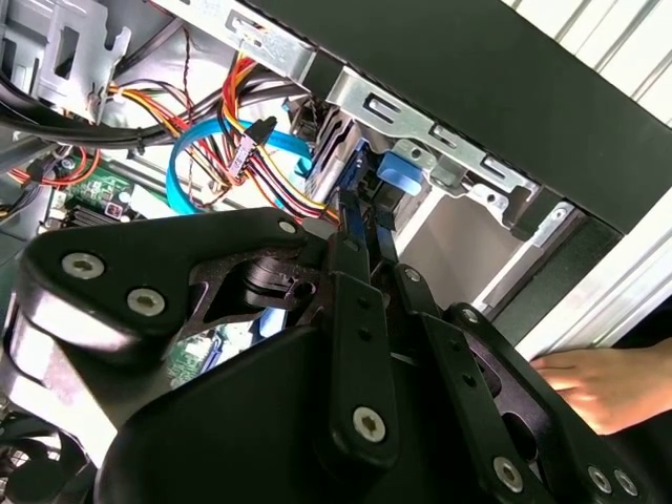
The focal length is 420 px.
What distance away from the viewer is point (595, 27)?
0.281 metres

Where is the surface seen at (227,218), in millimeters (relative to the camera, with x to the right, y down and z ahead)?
(-26, -8, 101)

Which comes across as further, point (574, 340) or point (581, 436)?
point (574, 340)

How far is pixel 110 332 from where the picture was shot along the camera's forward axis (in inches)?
2.55

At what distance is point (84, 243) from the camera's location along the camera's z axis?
2.92 inches

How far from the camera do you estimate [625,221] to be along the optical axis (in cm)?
15.2

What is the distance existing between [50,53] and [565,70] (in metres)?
0.246

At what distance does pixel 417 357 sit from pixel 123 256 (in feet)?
0.215

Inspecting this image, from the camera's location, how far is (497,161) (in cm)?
14.4

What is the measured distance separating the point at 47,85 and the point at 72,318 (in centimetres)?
22.5

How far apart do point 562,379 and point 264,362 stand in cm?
40.2

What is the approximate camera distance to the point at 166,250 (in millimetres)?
82

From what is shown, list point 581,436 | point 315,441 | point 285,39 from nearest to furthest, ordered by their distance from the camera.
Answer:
point 315,441 < point 581,436 < point 285,39

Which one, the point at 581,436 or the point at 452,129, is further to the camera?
the point at 452,129

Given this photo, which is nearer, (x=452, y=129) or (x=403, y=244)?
(x=452, y=129)

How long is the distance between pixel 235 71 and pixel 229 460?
198mm

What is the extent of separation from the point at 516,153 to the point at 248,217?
9.3 cm

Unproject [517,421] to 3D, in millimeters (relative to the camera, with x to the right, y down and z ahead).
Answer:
(44, 42, 100)

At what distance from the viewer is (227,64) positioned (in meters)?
0.276

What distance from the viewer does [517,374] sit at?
0.340ft

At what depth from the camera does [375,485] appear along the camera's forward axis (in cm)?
6.2

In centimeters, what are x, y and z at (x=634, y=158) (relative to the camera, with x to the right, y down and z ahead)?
(10.3, -3.1, 14.1)

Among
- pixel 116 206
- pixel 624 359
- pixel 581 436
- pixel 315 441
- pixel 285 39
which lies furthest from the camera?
pixel 624 359
